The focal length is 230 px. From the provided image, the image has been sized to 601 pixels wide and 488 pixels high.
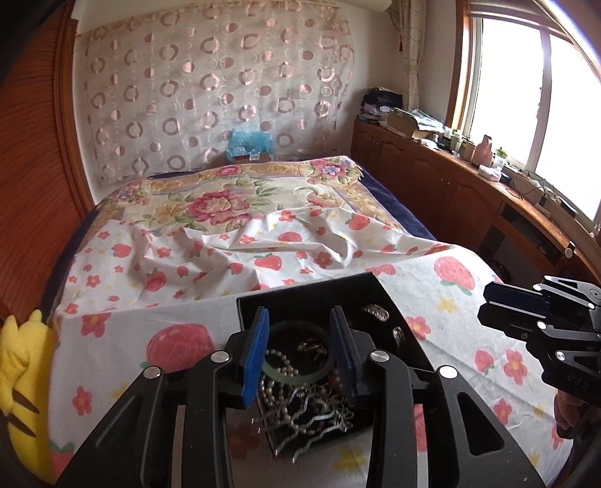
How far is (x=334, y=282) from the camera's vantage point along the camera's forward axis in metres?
0.200

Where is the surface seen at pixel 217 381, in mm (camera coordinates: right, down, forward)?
(-28, 43, 66)

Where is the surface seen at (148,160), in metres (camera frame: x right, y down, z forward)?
(-1.245, -0.775, 1.477)

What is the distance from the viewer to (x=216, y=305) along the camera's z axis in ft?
0.778

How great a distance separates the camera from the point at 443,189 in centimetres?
120.8

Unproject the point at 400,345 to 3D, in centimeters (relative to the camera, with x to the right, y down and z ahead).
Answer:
(8.0, 7.2, 16.2)

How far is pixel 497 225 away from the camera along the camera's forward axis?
89.2 cm

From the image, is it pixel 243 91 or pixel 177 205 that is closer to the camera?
pixel 177 205

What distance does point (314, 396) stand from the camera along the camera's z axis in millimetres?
163

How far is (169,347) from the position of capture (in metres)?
0.192

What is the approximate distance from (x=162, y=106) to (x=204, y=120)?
0.379 m

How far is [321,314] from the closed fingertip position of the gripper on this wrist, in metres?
0.091

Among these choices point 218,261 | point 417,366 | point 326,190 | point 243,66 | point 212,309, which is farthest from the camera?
point 243,66

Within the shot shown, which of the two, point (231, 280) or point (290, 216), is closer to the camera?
point (231, 280)

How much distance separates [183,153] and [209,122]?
33.2 cm

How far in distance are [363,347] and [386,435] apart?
0.145 feet

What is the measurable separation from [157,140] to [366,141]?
176.4 cm

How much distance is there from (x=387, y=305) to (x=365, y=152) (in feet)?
6.594

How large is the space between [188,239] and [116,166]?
1.507 meters

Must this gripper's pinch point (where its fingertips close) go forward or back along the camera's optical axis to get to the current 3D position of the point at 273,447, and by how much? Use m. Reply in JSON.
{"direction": "back", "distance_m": 0.031}

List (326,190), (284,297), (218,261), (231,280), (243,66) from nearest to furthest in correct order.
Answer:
(284,297) < (231,280) < (218,261) < (326,190) < (243,66)

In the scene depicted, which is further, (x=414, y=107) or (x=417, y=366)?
(x=414, y=107)

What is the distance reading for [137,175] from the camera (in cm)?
150.7

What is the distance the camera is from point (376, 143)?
1705 mm

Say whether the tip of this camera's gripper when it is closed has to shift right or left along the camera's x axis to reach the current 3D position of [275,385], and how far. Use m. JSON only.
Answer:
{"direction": "left", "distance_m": 0.021}

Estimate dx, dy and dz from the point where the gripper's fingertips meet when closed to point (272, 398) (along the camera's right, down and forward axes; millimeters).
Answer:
(-22, 82, 31)

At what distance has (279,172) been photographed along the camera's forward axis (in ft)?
3.816
